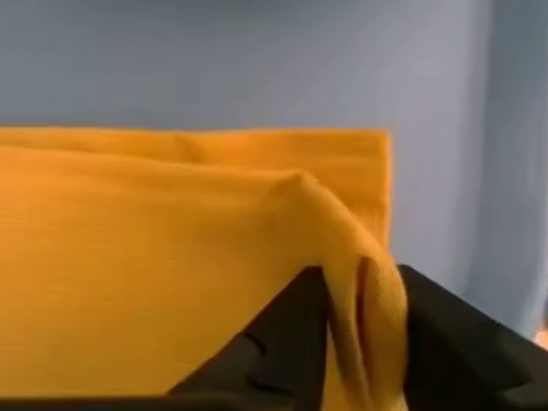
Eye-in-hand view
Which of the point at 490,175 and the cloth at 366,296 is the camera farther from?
the point at 490,175
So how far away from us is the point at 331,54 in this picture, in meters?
0.157 meters
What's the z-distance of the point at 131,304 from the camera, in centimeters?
11.5 centimeters
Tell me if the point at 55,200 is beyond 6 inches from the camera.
no
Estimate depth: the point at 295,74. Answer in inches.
5.9 inches
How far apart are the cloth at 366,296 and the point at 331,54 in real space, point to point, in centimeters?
9.1 centimeters
